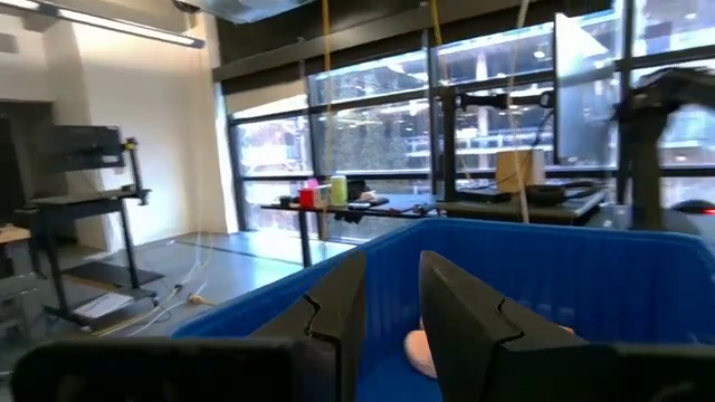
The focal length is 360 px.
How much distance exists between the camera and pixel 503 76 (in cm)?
356.1

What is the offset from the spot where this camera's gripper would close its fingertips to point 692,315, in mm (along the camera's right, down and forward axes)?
(425, 126, 360)

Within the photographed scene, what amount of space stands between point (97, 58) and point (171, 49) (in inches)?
36.19

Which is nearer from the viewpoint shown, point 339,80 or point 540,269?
point 540,269

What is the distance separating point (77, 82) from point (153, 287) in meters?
2.839

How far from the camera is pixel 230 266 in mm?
3942

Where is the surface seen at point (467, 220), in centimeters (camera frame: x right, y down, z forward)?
(20.5, 3.0, 69.6)

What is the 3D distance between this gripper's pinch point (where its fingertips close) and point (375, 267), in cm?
45.3

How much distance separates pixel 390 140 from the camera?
434.8 centimetres

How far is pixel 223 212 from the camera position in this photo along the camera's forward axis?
552.7 centimetres

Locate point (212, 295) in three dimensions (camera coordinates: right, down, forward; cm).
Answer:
(-130.6, 79.9, 317.2)

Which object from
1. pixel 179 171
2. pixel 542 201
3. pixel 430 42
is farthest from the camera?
pixel 179 171

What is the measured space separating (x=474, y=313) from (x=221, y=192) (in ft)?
19.239

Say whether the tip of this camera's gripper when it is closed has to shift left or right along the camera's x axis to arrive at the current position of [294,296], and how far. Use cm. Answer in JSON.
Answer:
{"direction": "left", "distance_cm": 8.6}

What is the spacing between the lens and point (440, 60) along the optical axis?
151.43 inches

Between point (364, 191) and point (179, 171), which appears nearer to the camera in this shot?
point (364, 191)

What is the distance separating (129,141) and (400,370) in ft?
10.105

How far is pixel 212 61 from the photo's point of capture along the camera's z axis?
5.313 metres

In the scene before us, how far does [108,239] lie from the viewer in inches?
172.52

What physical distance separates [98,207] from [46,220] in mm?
325

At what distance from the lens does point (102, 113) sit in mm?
4398

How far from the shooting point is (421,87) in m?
4.021

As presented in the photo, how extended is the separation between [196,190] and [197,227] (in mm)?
543

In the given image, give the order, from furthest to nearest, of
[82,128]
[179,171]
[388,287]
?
[179,171]
[82,128]
[388,287]

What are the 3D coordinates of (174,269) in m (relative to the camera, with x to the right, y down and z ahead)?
(-2.029, 0.708, 3.918)

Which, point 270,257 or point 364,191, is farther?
point 270,257

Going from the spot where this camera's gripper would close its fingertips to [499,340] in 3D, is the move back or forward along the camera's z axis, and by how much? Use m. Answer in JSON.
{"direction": "back", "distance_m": 0.051}
